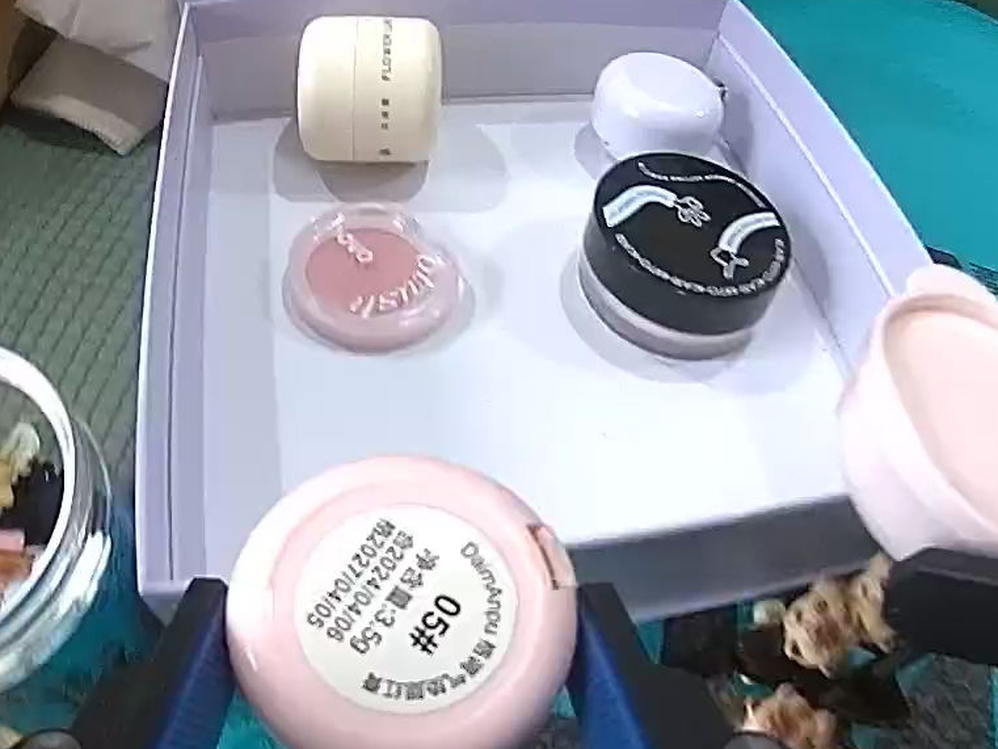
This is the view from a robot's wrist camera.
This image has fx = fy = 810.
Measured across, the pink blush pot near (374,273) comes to 2.1 in.
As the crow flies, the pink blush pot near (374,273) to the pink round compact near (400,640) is 6.2 in.
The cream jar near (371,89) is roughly 1.9 in across.
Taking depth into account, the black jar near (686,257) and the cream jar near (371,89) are 4.4 in apart.
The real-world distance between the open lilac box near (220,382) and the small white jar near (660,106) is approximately 6.9 in.
